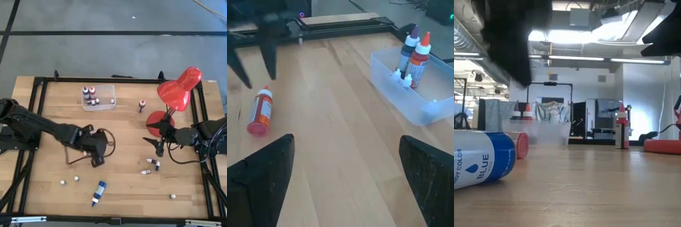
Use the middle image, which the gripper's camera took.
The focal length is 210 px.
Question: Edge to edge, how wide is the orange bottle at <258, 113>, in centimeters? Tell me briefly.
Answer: Edge to edge, the orange bottle at <258, 113> spans 3.1 cm.

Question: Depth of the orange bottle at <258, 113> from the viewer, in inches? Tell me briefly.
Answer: Seen from the camera, the orange bottle at <258, 113> lies at a depth of 13.7 in.

